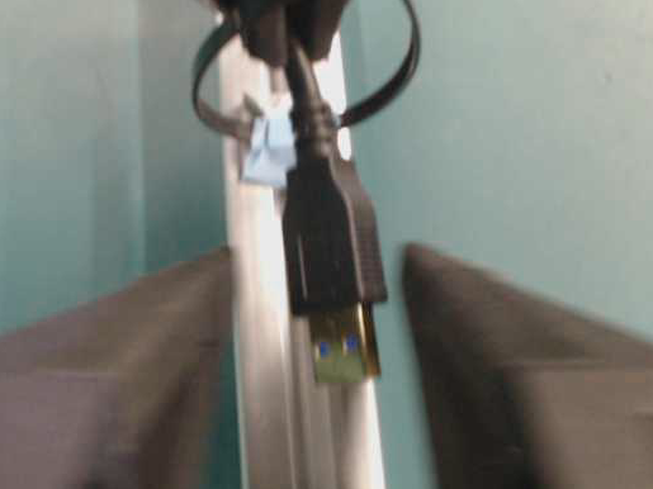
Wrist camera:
how far behind point (43, 403), depth-wise, is point (80, 29), in centimetres? -> 14.2 centimetres
Distance of point (531, 251) from the lens, in centimetres? -> 21.6 centimetres
between point (282, 160) and point (46, 27) which is further from camera -> point (46, 27)
Estimate the true distance between point (46, 27) and point (128, 128). Report lengths in centimetres. -> 3.8 centimetres
From where this photo was taken, how far away is point (128, 128), in centimetres? -> 21.1 centimetres
How much distance lies between point (80, 29) and point (4, 166), point to point, in centimetres? -> 4.4 centimetres
